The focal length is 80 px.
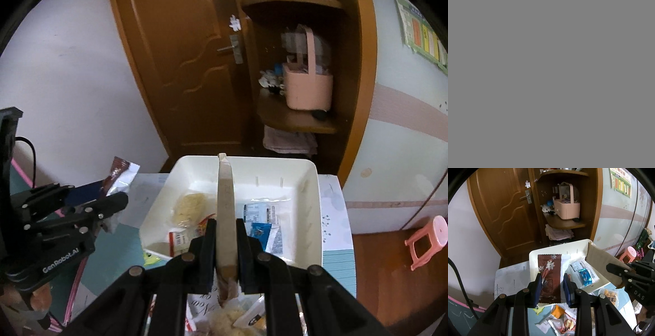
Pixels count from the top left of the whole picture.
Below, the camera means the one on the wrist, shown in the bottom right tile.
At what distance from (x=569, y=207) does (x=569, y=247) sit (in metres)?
0.365

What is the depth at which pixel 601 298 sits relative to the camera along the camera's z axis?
59 millimetres

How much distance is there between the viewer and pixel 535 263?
382 mm

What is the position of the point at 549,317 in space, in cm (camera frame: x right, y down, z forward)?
(-0.6, 22.5, 22.7)

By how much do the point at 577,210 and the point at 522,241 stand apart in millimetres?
961

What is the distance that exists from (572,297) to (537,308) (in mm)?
259

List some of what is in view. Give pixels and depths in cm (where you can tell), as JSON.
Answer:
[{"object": "table", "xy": [508, 277], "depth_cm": 37.2}, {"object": "white tray", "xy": [533, 261]}, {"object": "blue-wrapped snack", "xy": [585, 276], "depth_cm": 29.1}]

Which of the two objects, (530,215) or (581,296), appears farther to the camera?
(530,215)

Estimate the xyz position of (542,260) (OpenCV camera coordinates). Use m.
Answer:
(-0.013, 0.006, 0.118)

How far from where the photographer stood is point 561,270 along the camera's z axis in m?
0.111

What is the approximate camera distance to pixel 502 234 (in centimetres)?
101.2

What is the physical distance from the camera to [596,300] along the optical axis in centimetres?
6.2

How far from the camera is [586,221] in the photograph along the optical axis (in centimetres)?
55.0

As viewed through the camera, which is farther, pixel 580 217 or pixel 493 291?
pixel 493 291

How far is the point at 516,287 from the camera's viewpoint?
33.5 cm

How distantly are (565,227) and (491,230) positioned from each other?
107.4cm

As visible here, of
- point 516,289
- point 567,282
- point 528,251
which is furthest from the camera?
point 528,251

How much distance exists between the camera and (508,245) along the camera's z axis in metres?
1.200
